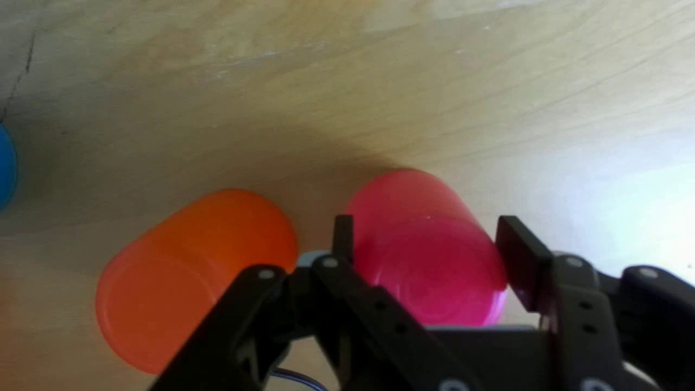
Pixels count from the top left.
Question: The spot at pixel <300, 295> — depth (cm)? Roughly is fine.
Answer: 11 cm

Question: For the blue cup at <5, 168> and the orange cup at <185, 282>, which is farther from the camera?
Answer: the blue cup

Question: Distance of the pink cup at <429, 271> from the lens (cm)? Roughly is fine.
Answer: 15 cm

